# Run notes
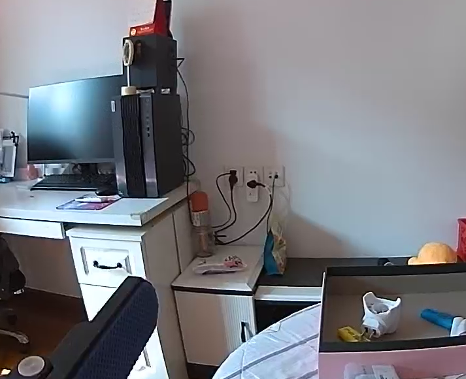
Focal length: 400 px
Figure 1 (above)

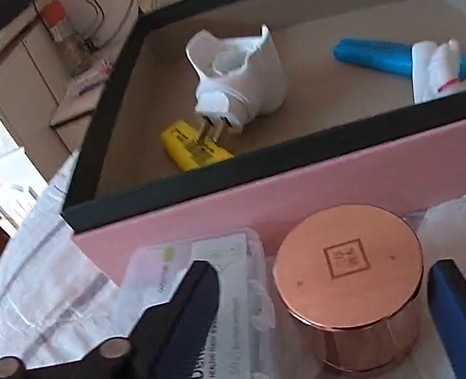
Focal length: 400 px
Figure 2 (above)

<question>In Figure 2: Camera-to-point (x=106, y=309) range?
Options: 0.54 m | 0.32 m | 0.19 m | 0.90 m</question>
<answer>0.19 m</answer>
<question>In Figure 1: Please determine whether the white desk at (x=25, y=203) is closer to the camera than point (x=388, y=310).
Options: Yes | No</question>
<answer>No</answer>
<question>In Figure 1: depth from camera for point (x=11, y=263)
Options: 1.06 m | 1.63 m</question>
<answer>1.63 m</answer>
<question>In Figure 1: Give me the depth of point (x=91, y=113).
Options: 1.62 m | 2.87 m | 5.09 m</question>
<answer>1.62 m</answer>
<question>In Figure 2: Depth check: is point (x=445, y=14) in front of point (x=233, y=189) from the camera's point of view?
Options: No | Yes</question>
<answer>No</answer>
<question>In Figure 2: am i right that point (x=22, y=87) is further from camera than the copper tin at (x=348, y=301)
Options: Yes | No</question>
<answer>Yes</answer>
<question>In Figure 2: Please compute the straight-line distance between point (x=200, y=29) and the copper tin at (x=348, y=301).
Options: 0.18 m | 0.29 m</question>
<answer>0.29 m</answer>
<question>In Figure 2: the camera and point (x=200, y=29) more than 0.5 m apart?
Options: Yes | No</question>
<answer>No</answer>
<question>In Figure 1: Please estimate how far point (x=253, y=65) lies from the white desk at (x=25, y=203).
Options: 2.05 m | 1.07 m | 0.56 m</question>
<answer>1.07 m</answer>
